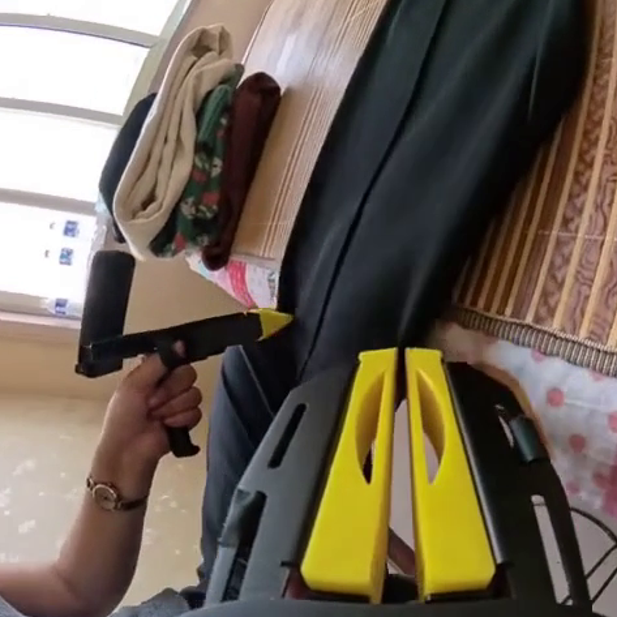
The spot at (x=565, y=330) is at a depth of 5 in.
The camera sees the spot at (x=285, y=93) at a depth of 22 in.
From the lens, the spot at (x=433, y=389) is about 4 in away.
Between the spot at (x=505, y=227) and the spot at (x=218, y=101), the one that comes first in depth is the spot at (x=505, y=227).
